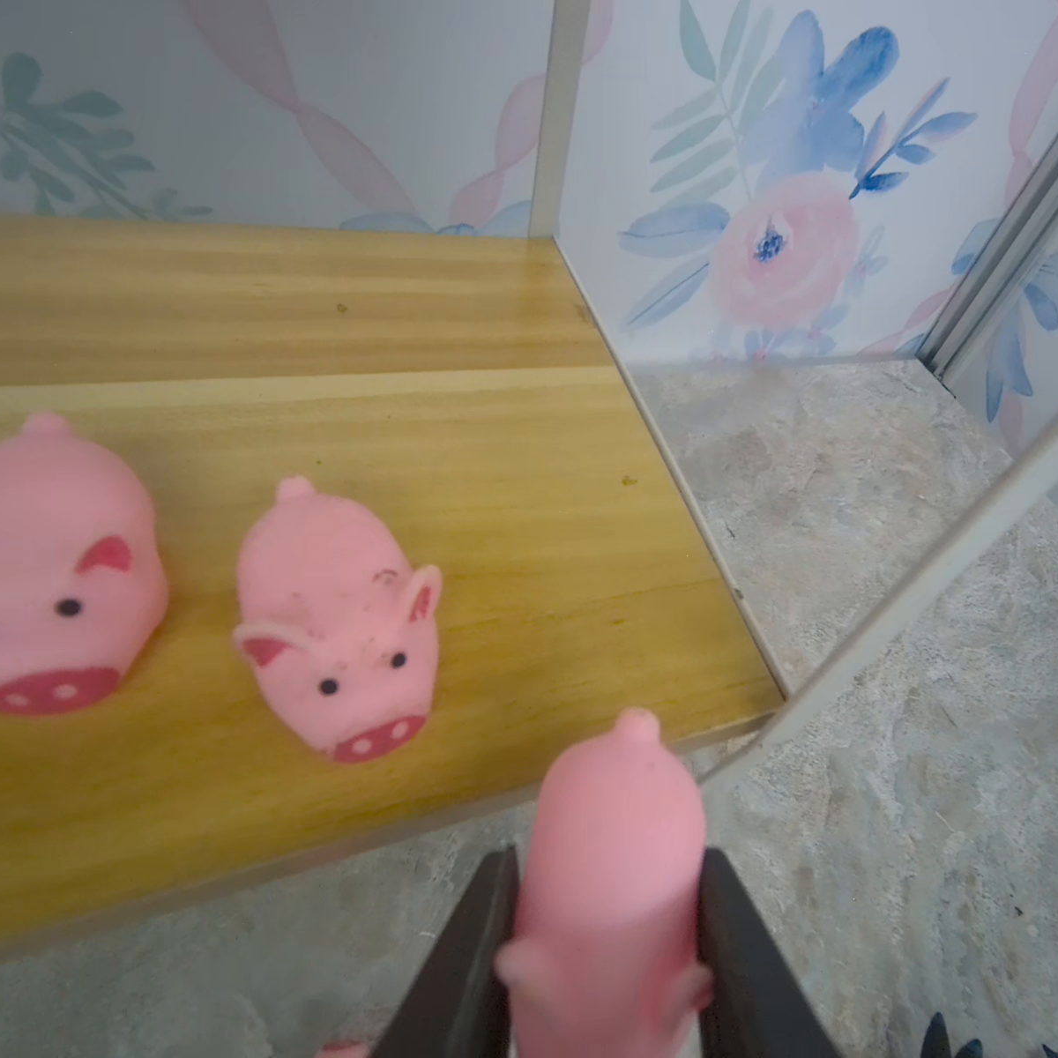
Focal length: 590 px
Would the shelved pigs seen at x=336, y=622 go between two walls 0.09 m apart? yes
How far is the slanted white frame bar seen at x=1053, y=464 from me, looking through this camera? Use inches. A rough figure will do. 3 in
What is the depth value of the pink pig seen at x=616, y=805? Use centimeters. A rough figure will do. 8 cm
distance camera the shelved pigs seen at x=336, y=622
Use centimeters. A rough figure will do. 10 cm
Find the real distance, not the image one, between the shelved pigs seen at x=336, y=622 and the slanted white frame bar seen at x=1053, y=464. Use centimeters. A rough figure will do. 11 cm
